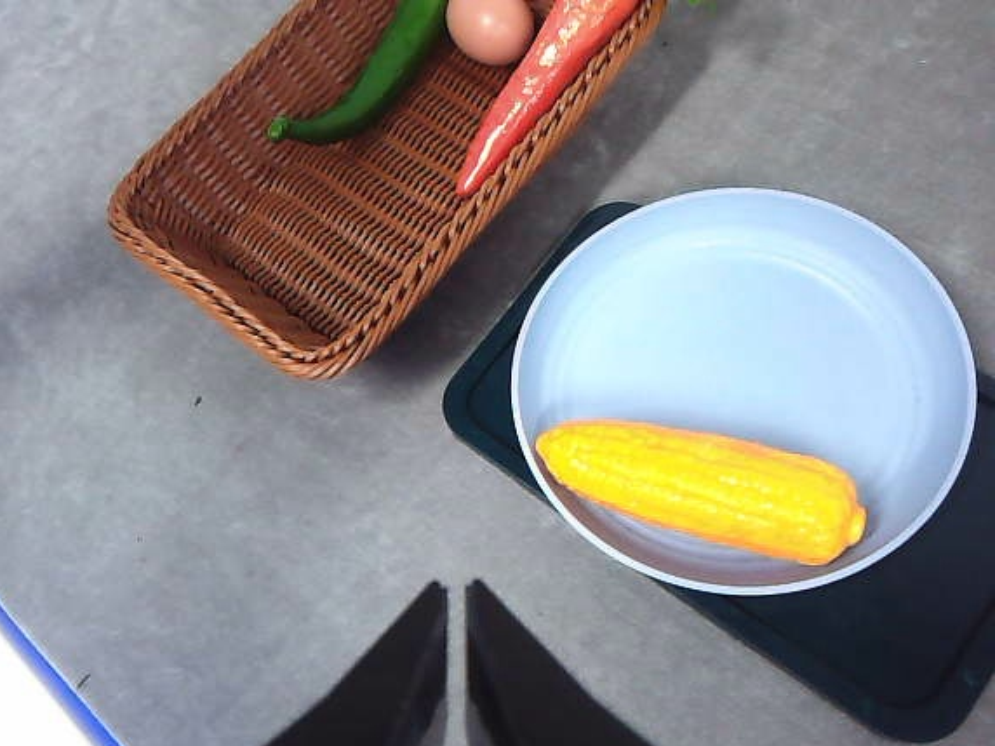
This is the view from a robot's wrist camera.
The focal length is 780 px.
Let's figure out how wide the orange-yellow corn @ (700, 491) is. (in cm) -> It's about 4.4 cm across.
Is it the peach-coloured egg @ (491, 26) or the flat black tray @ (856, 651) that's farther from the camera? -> The peach-coloured egg, I'd say.
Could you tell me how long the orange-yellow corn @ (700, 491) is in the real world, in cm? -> Estimated 13.9 cm.
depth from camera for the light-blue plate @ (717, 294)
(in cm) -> About 40.1 cm.
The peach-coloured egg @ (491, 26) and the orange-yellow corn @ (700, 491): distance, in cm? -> Best guess: 29.1 cm.
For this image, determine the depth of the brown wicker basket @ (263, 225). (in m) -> Roughly 0.479 m from the viewpoint.
